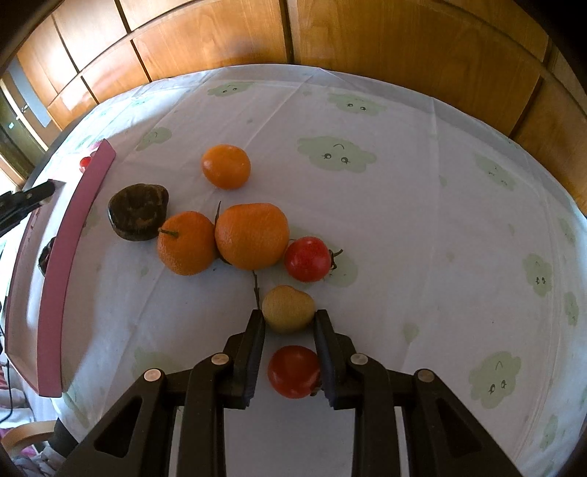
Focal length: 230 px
the yellowish fruit near column 288, row 308 camera range: 4.1 inches.
point column 349, row 210 camera range: 5.8 inches.
the white cloth near column 403, row 220 camera range: 5.6 inches.
